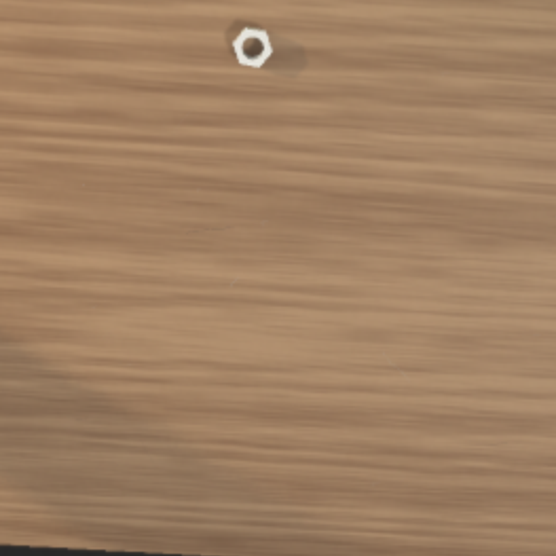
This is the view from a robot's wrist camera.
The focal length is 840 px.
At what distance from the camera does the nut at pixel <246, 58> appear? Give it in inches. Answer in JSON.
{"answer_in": 15.9}
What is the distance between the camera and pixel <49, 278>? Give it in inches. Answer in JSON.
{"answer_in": 18.0}
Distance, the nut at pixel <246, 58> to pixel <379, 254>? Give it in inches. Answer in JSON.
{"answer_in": 5.0}
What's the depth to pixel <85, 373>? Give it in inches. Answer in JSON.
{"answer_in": 18.9}
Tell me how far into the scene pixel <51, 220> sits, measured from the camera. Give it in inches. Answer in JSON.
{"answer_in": 17.4}
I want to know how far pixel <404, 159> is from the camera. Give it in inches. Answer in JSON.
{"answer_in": 17.1}
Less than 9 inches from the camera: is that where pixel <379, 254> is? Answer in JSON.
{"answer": false}
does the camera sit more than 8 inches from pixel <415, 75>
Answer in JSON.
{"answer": true}
